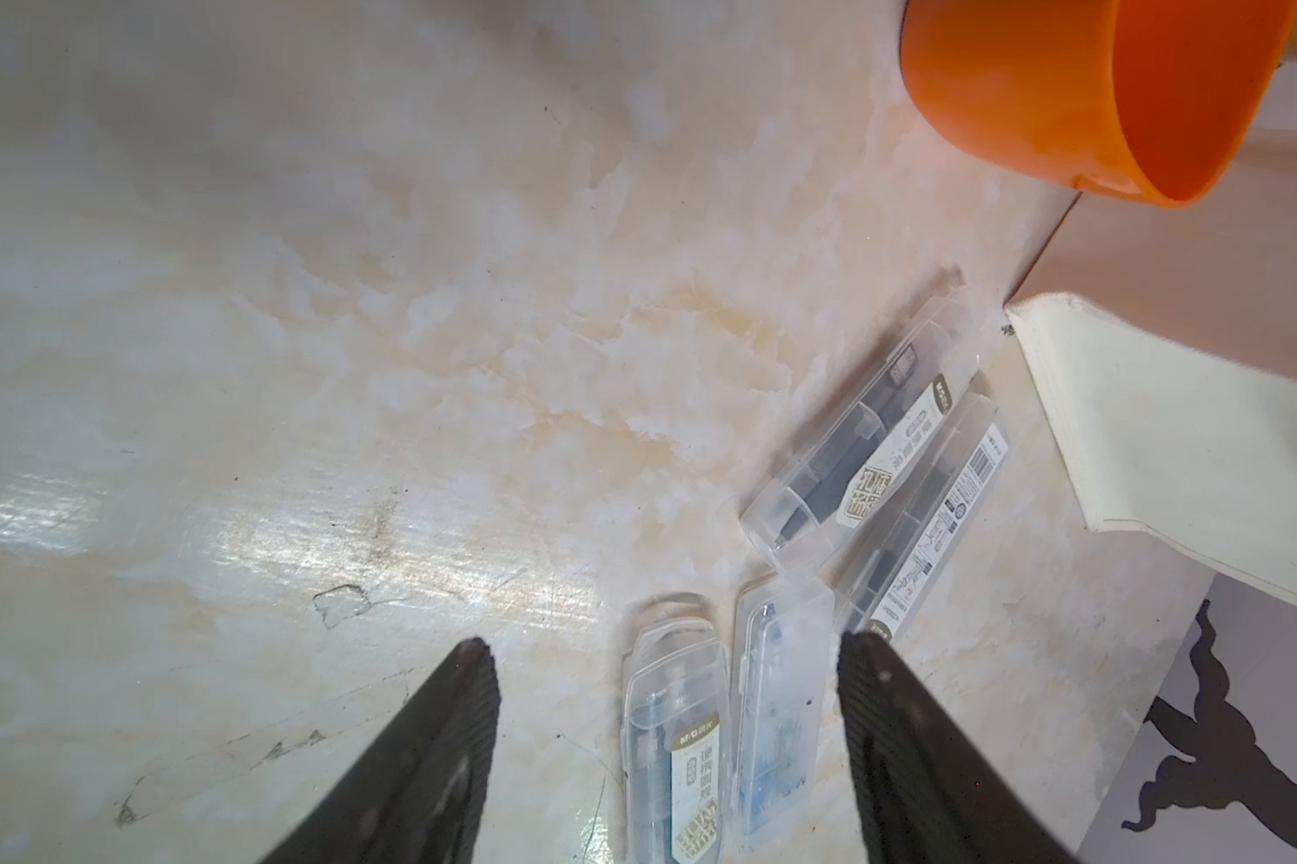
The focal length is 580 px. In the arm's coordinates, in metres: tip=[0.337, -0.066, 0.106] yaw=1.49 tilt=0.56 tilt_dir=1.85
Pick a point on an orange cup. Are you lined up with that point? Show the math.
Orange cup: at (1092, 69)
Going straight down, the gripper lands at: (501, 452)
Gap right in the picture ≈ 0.139 m
Gap up in the picture ≈ 0.097 m
Picture right, in the arm's axes = (cos(yaw), sin(yaw)) = (cos(1.49), sin(1.49)) = (0.081, 0.997)
Picture up, in the arm's axes = (-sin(yaw), cos(yaw)) = (-0.997, 0.081)
Move = gap right · picture right + gap up · picture up = 0.139 · (0.081, 0.997) + 0.097 · (-0.997, 0.081) = (-0.085, 0.146) m
New position = tip + move = (0.337, -0.066) + (-0.085, 0.146) = (0.252, 0.080) m
Length of the move = √((-0.085)² + 0.146²) = 0.169 m
Lined up (within 0.02 m)? 0.169 ≥ 0.02, so no
